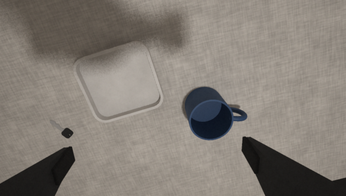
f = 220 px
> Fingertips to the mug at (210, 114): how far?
33.6cm
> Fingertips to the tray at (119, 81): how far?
31.3cm
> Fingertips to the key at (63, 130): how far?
39.1cm
